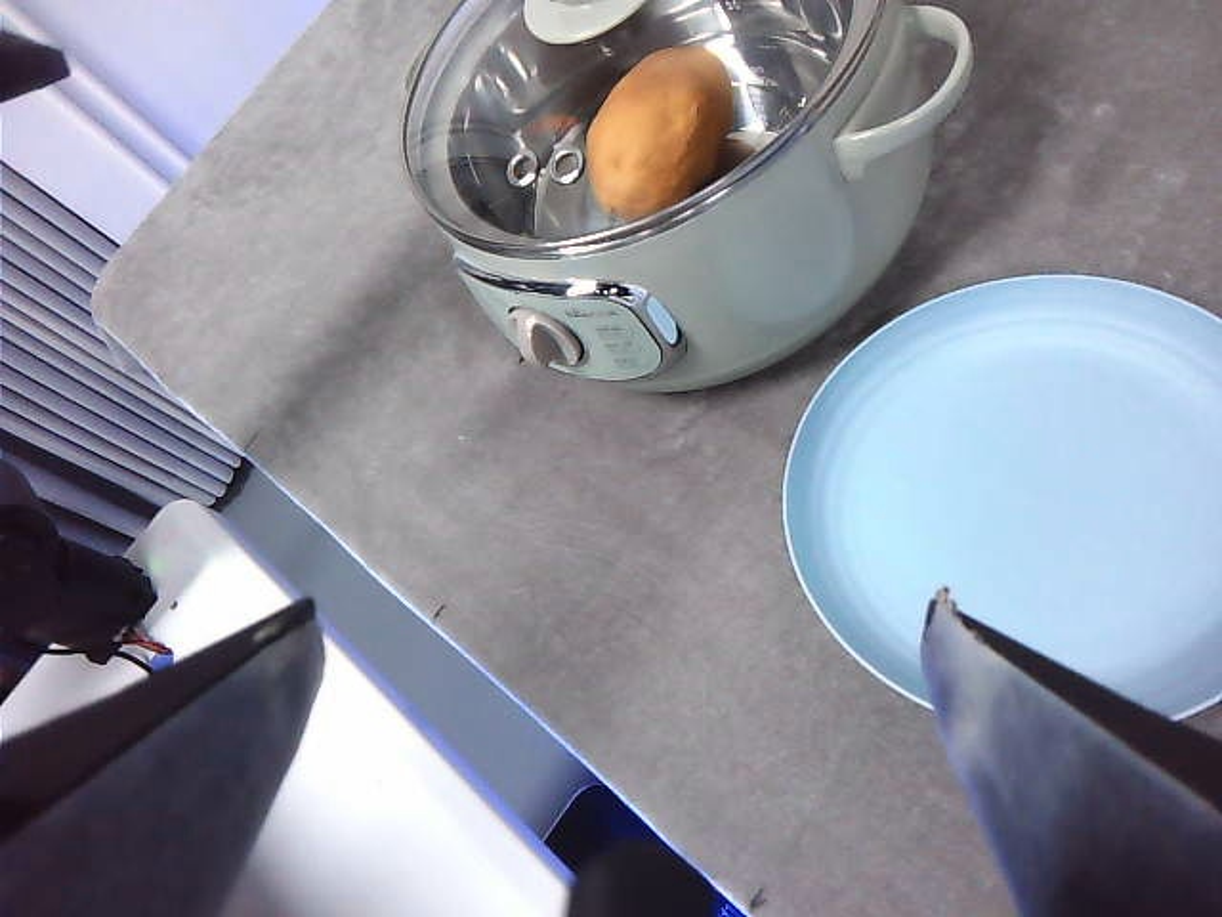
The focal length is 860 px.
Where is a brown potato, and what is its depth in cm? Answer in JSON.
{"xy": [655, 134], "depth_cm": 41.6}
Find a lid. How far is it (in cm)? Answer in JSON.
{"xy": [503, 100], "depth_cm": 46.5}
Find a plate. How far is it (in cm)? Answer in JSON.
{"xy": [1012, 447], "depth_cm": 37.8}
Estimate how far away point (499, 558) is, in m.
0.472
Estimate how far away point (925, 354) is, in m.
0.406
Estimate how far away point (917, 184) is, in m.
0.399
